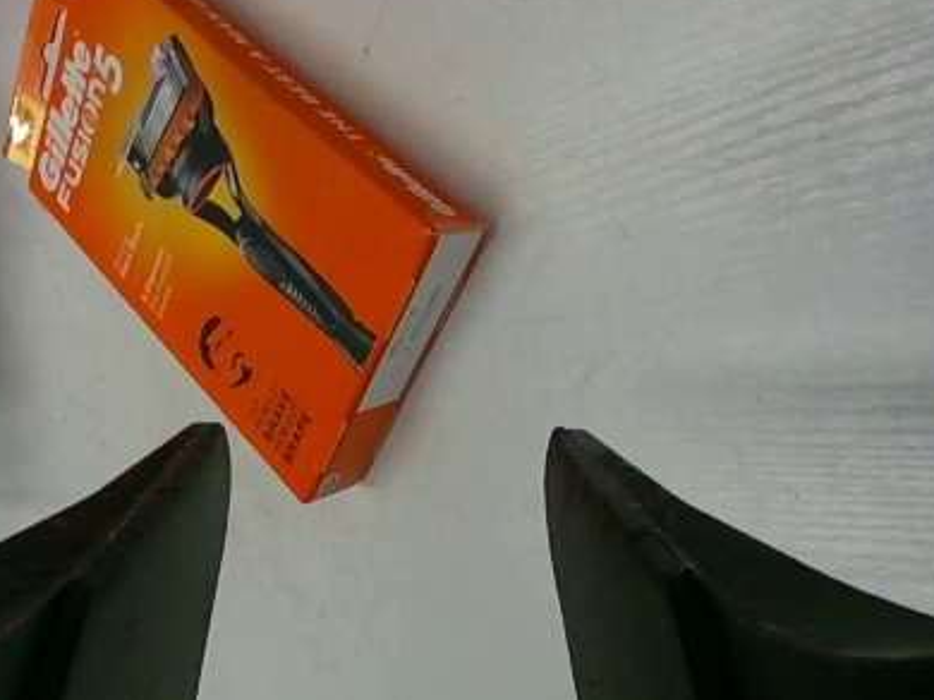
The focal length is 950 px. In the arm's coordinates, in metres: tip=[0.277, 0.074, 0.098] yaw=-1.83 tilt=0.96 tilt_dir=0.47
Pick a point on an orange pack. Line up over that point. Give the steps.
Orange pack: pixel (279, 245)
Going straight down, the gripper lands at: (662, 327)
Offset right in the picture ≈ -0.104 m
Offset up in the picture ≈ 0.011 m
Picture right, in the arm's axes = (cos(yaw), sin(yaw)) = (cos(-1.83), sin(-1.83)) = (-0.256, -0.967)
Picture up, in the arm's axes = (-sin(yaw), cos(yaw)) = (0.967, -0.256)
Move = offset right · picture right + offset up · picture up = -0.104 · (-0.256, -0.967) + 0.011 · (0.967, -0.256) = (0.037, 0.098) m
Target = tip + move = (0.277, 0.074) + (0.037, 0.098) = (0.314, 0.172) m
Distance to move = √(0.037² + 0.098²) = 0.105 m
Already lined up (within 0.02 m)? 0.105 ≥ 0.02, so no
